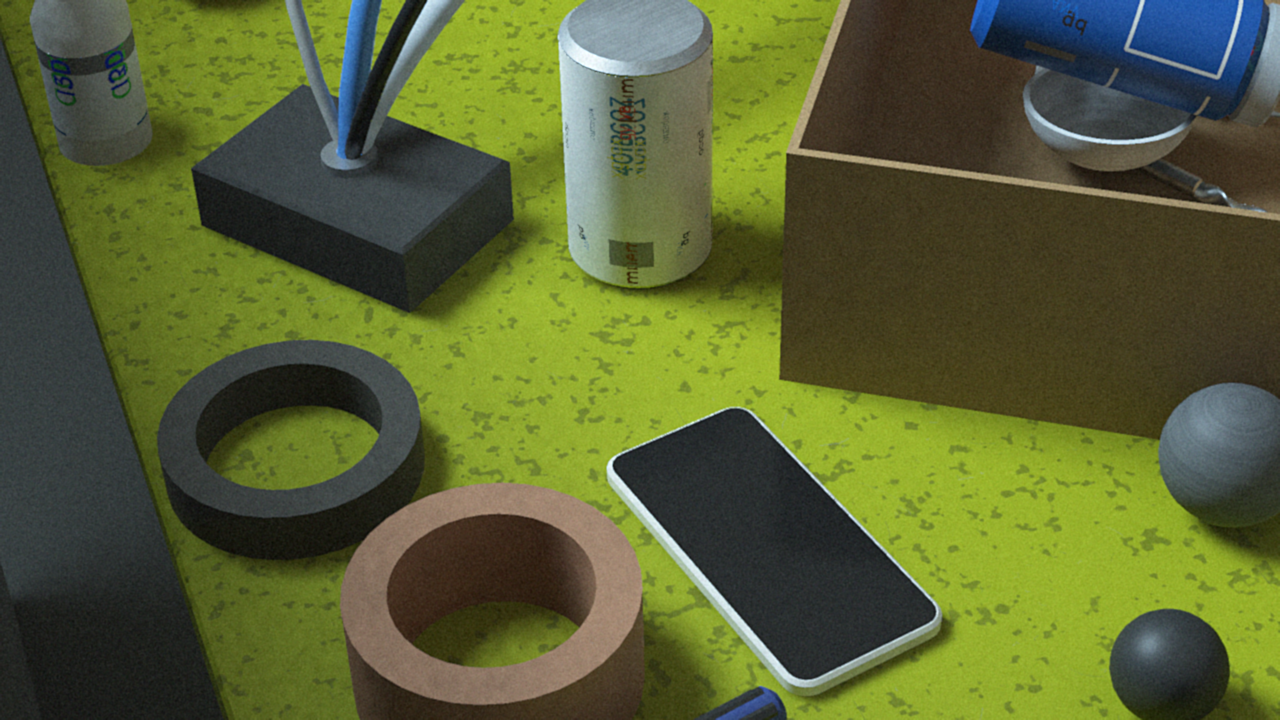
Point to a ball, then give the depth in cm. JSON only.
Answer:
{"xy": [1169, 666], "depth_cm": 79.1}

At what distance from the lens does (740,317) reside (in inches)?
39.28

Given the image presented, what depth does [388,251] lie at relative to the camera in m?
0.983

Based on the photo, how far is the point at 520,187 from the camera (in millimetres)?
1074

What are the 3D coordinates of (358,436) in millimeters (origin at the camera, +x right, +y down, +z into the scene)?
(-118, 32, 943)

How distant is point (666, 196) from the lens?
0.978 m

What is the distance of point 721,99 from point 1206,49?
249mm

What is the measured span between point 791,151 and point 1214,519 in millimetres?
219

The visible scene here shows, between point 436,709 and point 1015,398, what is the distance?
299 millimetres

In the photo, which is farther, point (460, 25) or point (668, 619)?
point (460, 25)

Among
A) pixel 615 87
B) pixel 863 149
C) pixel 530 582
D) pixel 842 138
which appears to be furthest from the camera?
pixel 863 149

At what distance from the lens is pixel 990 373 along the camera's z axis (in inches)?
36.74

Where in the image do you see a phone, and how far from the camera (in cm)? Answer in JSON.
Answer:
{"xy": [774, 551], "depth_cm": 87.7}

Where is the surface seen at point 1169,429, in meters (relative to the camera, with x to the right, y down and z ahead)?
(0.208, 0.027, 0.880)

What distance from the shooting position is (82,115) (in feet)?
3.522

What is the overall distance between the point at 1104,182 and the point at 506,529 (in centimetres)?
37.8

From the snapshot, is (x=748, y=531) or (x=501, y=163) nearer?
(x=748, y=531)

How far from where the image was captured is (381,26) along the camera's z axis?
46.58 inches

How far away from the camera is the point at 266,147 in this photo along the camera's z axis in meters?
1.038
